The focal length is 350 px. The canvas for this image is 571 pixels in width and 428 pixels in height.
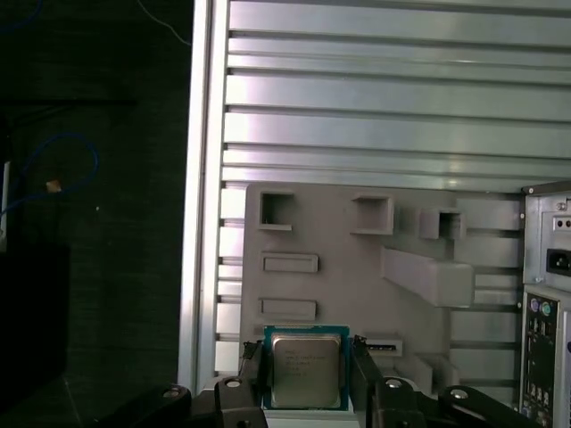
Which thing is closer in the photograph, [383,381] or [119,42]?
[383,381]

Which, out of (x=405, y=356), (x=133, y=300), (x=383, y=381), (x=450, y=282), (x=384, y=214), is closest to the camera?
(x=383, y=381)

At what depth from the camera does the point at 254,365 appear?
0.129 meters

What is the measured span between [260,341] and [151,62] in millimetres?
1286

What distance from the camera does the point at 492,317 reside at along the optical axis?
0.369 m

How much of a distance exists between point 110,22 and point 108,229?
71.4 centimetres

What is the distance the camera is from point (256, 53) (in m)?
0.371

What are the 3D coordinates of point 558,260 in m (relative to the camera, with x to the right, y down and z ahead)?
(0.260, 0.041, 0.333)

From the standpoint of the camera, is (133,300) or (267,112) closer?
(267,112)

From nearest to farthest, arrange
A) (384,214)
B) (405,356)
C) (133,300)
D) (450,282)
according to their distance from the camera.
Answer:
(450,282) → (384,214) → (405,356) → (133,300)

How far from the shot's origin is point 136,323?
1195mm

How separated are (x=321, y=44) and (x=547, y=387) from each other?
0.400 m

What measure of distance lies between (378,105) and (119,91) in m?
1.112

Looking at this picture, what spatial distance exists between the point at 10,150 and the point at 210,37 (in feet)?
3.703

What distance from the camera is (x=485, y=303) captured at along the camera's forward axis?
0.370 metres

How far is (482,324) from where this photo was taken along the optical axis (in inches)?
14.54

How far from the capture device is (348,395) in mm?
147

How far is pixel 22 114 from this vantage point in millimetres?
1187

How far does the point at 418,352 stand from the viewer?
36.2 centimetres

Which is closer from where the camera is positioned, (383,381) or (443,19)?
(383,381)

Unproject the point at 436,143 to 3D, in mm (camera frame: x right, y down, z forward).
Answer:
(159, -79, 370)

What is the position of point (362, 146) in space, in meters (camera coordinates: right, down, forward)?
(0.080, -0.075, 0.369)

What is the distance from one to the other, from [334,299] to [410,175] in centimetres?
15.2
